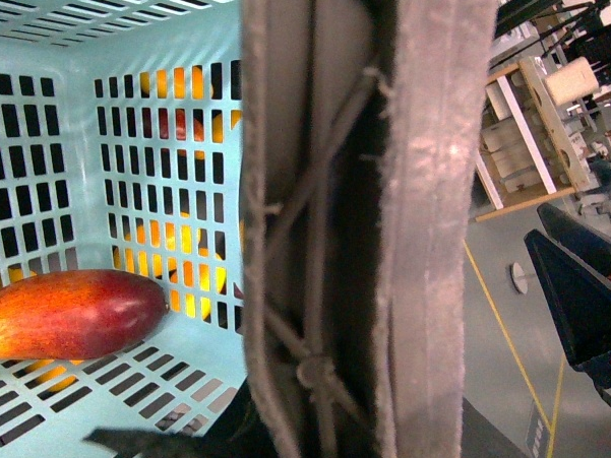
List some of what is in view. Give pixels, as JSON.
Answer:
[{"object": "handle", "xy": [431, 237]}]

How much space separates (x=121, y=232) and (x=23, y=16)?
0.510 ft

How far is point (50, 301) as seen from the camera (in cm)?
25.3

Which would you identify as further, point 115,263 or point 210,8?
point 115,263

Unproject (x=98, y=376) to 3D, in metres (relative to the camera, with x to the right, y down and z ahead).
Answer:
(-0.137, 0.098, 0.264)

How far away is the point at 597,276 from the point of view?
23.1 cm

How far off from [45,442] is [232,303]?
5.21 inches

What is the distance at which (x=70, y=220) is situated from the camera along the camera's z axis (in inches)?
12.44

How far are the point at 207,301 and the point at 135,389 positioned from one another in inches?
3.13

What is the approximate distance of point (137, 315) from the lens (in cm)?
28.1

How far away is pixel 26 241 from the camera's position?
28.9 cm

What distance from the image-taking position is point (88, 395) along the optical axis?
25.0 cm

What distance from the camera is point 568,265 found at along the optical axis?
0.241 meters

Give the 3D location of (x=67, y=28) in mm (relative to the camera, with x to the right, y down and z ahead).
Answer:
(-150, -127, 253)

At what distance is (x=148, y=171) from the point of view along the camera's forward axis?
0.970 ft

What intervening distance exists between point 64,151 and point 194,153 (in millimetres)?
109
